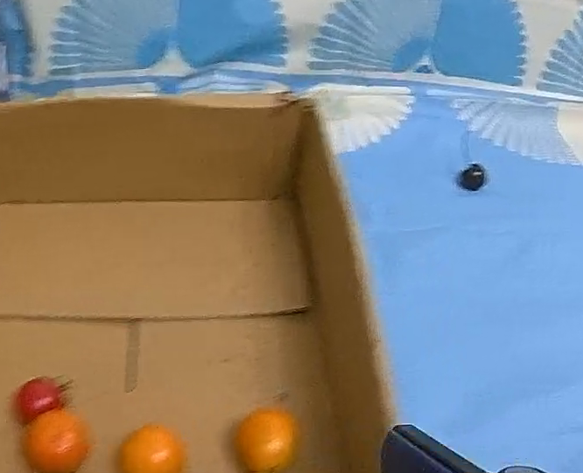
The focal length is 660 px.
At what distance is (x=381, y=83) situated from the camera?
2.374ft

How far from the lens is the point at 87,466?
1.189 ft

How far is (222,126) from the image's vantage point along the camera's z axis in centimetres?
50.6

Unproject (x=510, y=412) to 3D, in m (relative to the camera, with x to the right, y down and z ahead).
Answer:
(0.164, 0.124, 0.447)

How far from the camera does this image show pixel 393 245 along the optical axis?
1.863ft

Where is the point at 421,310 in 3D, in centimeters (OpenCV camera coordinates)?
(10.5, 5.8, 51.5)

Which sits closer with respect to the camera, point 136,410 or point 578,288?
point 136,410

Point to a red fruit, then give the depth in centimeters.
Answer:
(39, 398), 36.5 centimeters

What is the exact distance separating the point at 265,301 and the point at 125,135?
0.173 m

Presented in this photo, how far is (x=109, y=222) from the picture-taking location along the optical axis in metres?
0.525

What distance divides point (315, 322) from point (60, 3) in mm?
459

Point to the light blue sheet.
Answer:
(543,345)

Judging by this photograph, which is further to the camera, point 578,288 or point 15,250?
point 578,288

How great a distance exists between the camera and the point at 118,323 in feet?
1.479

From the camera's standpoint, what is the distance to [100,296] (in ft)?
1.530

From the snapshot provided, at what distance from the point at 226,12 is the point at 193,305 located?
373 mm

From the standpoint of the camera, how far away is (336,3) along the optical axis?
0.696 m

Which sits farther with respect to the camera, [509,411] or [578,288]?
[578,288]

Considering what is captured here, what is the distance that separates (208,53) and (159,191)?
0.799ft
